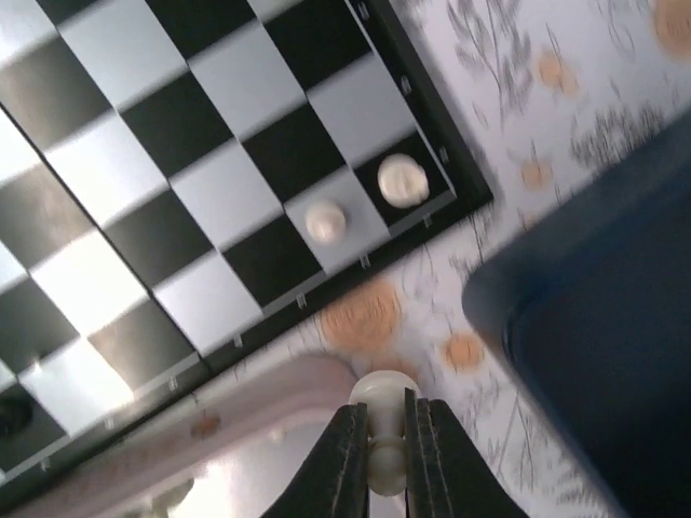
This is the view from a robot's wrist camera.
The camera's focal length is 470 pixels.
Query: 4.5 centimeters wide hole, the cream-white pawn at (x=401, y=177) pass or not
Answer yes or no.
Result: yes
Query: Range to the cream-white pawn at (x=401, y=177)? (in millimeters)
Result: 188 millimeters
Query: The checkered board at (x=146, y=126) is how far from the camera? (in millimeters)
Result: 174 millimeters
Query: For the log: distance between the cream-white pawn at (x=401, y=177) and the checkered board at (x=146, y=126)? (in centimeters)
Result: 9.9 centimeters
